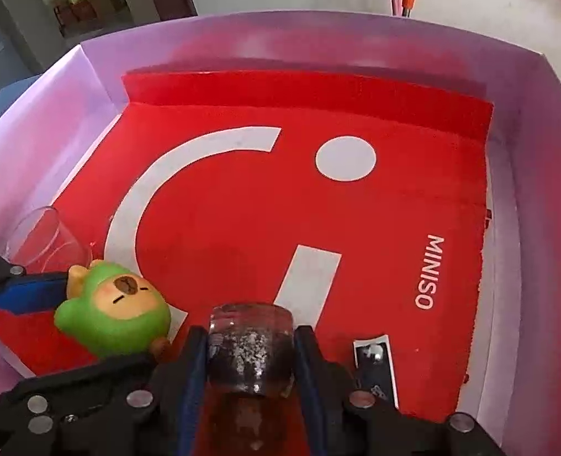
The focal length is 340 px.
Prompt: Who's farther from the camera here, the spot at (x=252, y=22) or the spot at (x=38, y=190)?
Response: the spot at (x=38, y=190)

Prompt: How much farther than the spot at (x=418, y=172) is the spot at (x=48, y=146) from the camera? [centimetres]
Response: 4.1cm

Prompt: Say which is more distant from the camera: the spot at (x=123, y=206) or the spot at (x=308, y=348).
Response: the spot at (x=123, y=206)

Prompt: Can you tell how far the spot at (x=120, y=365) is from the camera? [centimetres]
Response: 9.8cm

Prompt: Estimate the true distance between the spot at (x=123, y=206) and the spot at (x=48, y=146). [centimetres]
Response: 9.5cm

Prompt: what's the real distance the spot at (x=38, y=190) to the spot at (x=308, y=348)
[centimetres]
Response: 21.6cm

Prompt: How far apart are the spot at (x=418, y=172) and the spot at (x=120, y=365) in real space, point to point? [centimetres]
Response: 15.6cm

